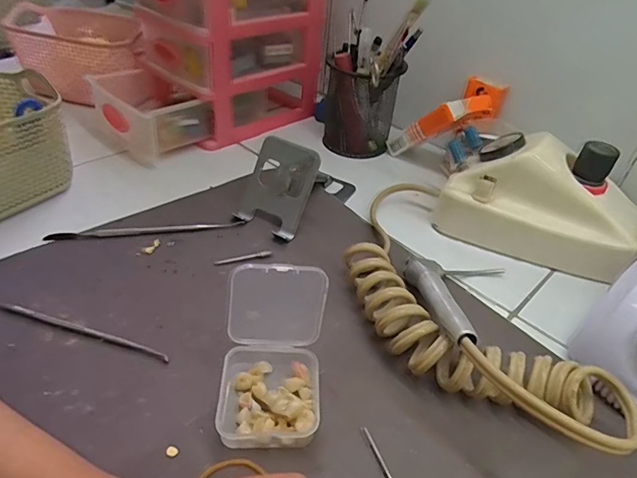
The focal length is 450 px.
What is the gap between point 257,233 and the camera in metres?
0.387

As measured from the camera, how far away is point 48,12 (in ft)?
1.819

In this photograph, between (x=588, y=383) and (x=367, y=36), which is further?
(x=367, y=36)

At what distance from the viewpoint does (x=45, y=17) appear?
555mm

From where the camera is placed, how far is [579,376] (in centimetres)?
25.4

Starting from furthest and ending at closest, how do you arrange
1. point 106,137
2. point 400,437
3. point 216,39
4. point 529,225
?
point 106,137, point 216,39, point 529,225, point 400,437

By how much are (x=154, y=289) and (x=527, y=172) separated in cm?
31.4

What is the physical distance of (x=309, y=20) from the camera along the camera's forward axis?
1.639 ft

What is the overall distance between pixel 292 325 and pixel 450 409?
0.363 feet

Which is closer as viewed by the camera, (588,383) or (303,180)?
(588,383)

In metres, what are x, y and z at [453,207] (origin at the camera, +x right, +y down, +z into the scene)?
(0.118, -0.027, 0.391)

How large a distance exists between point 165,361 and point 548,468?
0.231 meters

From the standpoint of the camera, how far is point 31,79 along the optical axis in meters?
0.398

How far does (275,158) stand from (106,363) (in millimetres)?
208

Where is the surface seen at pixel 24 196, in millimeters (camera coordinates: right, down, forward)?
(-249, -36, 378)

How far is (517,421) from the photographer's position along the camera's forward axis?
271mm

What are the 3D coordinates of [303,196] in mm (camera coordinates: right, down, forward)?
(-13, -37, 387)

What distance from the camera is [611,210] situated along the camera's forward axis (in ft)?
1.210

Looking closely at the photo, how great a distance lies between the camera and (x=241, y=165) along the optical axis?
1.505ft

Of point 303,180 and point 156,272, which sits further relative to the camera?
point 303,180

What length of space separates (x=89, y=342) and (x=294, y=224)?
180mm

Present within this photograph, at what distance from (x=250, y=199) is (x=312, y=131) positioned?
0.183 meters

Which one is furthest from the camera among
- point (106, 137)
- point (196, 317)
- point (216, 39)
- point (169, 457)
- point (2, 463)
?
point (106, 137)
